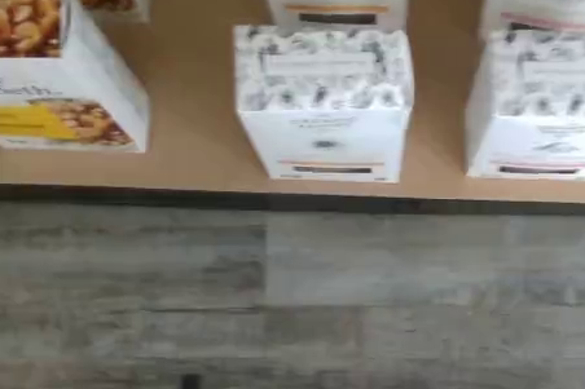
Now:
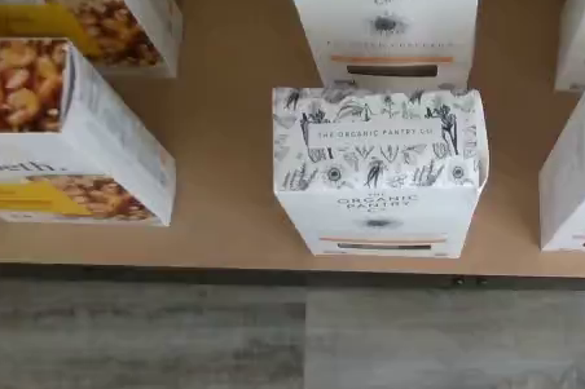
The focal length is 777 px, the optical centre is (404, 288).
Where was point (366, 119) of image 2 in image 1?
[312, 52]
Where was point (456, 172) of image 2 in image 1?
[386, 97]
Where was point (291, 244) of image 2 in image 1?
[252, 171]
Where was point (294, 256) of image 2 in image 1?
[255, 180]
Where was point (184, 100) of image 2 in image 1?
[158, 43]
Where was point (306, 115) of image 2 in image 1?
[263, 48]
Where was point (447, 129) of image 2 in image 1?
[378, 61]
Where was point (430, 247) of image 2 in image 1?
[371, 170]
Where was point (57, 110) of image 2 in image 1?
[57, 40]
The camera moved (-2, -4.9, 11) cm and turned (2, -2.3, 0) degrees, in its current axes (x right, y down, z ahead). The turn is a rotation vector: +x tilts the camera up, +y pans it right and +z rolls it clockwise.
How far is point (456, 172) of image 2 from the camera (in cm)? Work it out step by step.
Same point in image 1: (386, 97)
Lens distortion: small
Without the rotation = (386, 97) rotated by (-2, 2.3, 0) degrees = (417, 126)
Disparity in y = 126 - 172 = -46 px
Pixels from centre = 126 - 288 = -162 px
Depth = (focal length * move down - pixels from centre * move ahead) / disparity = (777 * (-4.9) - (-162) * 11) / (-46) = (-3807.3 - (-1782)) / (-46) = -2025.3 / (-46) = 44.0 cm
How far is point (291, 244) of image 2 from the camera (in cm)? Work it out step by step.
Same point in image 1: (252, 171)
Lens distortion: small
Without the rotation = (252, 171) rotated by (-2, 2.3, 0) degrees = (285, 199)
Disparity in y = 199 - 244 = -45 px
Pixels from centre = 199 - 288 = -89 px
Depth = (focal length * move down - pixels from centre * move ahead) / disparity = (777 * (-4.9) - (-89) * 11) / (-45) = (-3807.3 - (-979)) / (-45) = -2828.3 / (-45) = 62.9 cm
